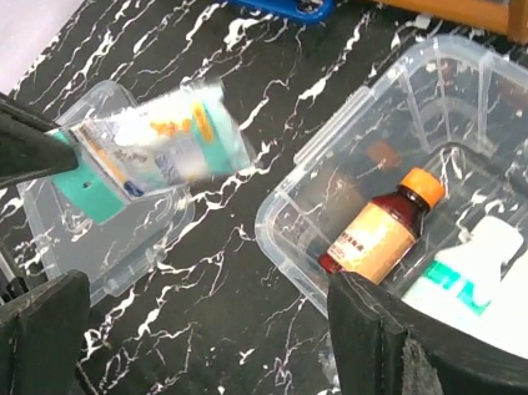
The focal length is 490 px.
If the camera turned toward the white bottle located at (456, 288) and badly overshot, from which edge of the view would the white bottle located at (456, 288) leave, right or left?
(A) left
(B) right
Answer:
A
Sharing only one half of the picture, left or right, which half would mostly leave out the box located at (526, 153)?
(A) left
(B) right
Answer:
A
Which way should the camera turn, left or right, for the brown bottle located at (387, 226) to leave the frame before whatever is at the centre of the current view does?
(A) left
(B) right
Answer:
A
